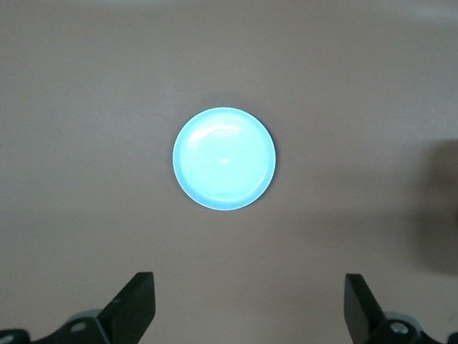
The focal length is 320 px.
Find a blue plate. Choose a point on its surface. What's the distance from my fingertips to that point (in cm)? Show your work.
Where the fingertips would meet: at (249, 292), depth ≈ 16.4 cm
Blue plate: at (223, 154), depth ≈ 59.3 cm
Forward = object depth − fingertip depth = 59.3 − 16.4 = 42.9 cm
Right of the fingertips ≈ -7.5 cm
Down from the fingertips ≈ -9.1 cm
Straight-line distance = √(forward² + right² + down²) = √(42.9² + (-7.5)² + (-9.1)²) = 44.5 cm
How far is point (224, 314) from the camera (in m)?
0.62
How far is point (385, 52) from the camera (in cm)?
58.5
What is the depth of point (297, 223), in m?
0.61
